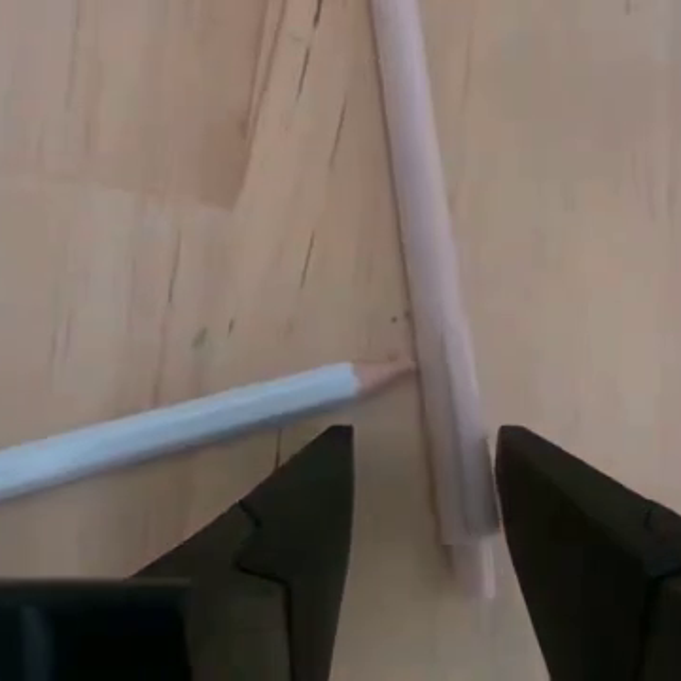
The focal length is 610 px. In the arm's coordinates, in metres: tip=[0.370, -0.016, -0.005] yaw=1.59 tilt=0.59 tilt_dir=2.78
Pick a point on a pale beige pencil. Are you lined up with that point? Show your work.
Pale beige pencil: pixel (426, 324)
Where the gripper would land: (430, 449)
Gap right in the picture ≈ -0.001 m
Gap up in the picture ≈ 0.023 m
Picture right, in the arm's axes = (cos(yaw), sin(yaw)) = (cos(1.59), sin(1.59)) = (-0.019, 1.000)
Picture up, in the arm's axes = (-sin(yaw), cos(yaw)) = (-1.000, -0.019)
Move = gap right × picture right + gap up × picture up = -0.001 × (-0.019, 1.000) + 0.023 × (-1.000, -0.019) = (-0.023, -0.001) m
New position = tip + move = (0.370, -0.016) + (-0.023, -0.001) = (0.347, -0.017) m
Length of the move = √((-0.023)² + (-0.001)²) = 0.023 m
Lined up (within 0.02 m)? 0.023 ≥ 0.02, so no
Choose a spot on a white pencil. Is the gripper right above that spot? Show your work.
White pencil: pixel (59, 464)
Where the gripper would land: (430, 449)
Gap right in the picture ≈ -0.061 m
Gap up in the picture ≈ -0.003 m
Picture right, in the arm's axes = (cos(yaw), sin(yaw)) = (cos(1.59), sin(1.59)) = (-0.019, 1.000)
Picture up, in the arm's axes = (-sin(yaw), cos(yaw)) = (-1.000, -0.019)
Move = gap right × picture right + gap up × picture up = -0.061 × (-0.019, 1.000) + (-0.003) × (-1.000, -0.019) = (0.004, -0.061) m
New position = tip + move = (0.370, -0.016) + (0.004, -0.061) = (0.374, -0.077) m
Length of the move = √(0.004² + (-0.061)²) = 0.061 m
Lined up (within 0.02 m)? 0.061 ≥ 0.02, so no
